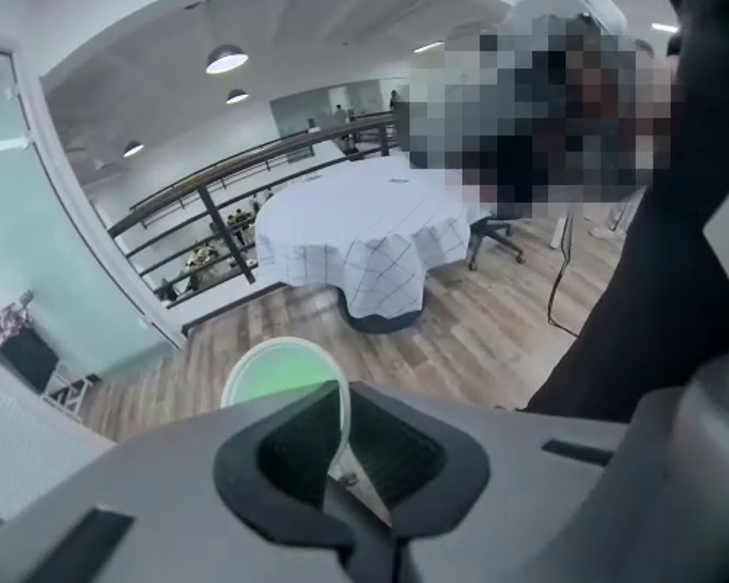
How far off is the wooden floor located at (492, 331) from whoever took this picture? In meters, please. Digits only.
1.109
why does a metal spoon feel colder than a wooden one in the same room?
metal conducts heat away from your hand faster than wood does.
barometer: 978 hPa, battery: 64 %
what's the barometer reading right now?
the barometer reads 978 hPa.
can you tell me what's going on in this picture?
a gripper is holding a round, pale-rimmed object with a green middle in a room with a wooden floor, a cloth-covered round table and a railing overlooking a lower area.
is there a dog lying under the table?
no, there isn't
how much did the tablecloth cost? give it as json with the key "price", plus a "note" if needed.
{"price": null, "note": "can't tell the price from a photo"}
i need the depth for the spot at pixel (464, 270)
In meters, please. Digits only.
1.470
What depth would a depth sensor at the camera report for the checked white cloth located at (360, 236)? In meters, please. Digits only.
0.579
